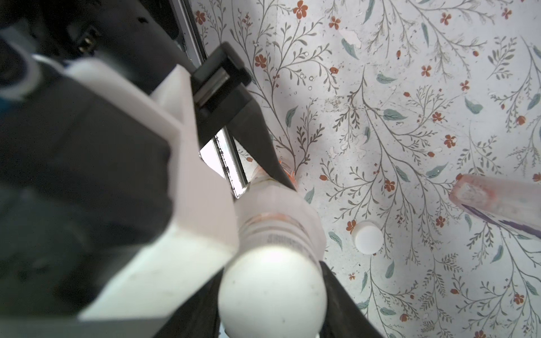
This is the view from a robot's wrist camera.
Measured sideways from the fingers, the position of the white cap at (367, 234) is 13.3 centimetres to the right.
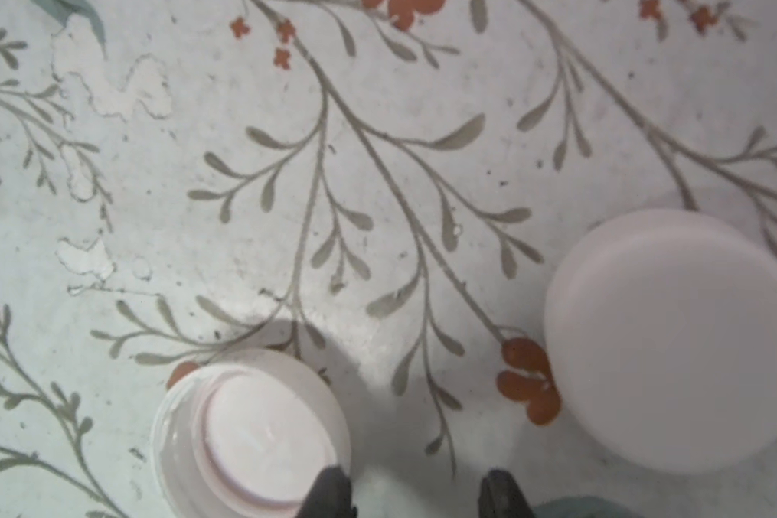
Measured sideways from the fingers, the position of the white cap at (678, 336) is 4.2 centimetres to the right.
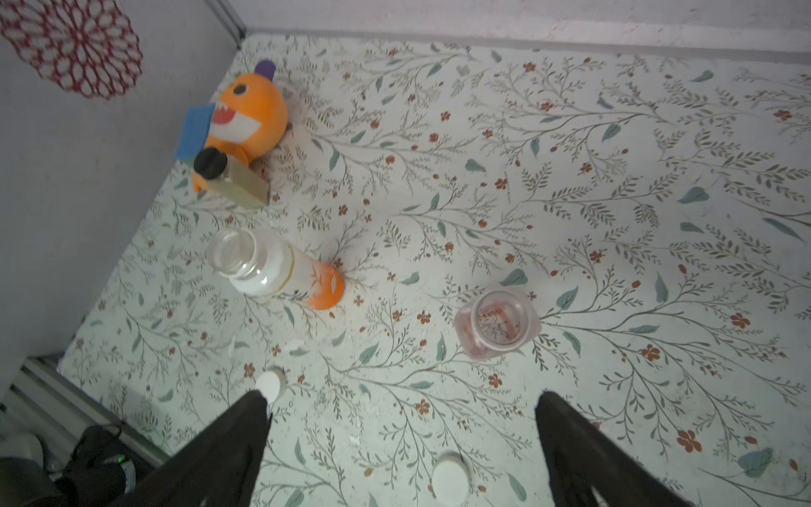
Measured sideways from the fingers, the position of the orange-based bottle is 12.4 centimetres to the left.
